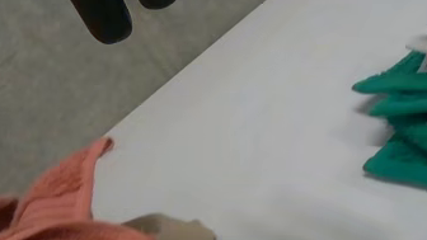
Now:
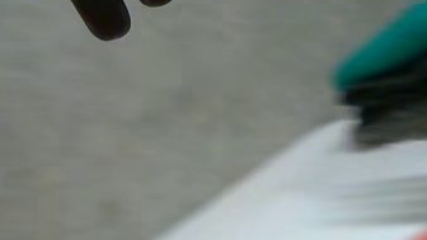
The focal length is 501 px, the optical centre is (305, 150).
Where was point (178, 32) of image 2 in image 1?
out of view
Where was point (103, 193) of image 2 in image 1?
out of view
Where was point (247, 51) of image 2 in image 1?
out of view
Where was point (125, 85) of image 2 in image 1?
out of view
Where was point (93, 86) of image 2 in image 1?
out of view
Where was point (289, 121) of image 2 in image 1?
out of view
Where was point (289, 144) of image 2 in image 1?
out of view
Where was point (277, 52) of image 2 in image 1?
out of view
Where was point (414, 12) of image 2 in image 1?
out of view
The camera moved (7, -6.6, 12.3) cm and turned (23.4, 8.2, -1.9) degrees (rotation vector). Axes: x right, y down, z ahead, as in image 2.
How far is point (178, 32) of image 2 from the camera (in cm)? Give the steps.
Match in image 1: out of view, so can't triangulate
Depth by eye: about 78.4 cm
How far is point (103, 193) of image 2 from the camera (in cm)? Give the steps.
Match in image 1: out of view, so can't triangulate
Depth by eye: about 66.9 cm
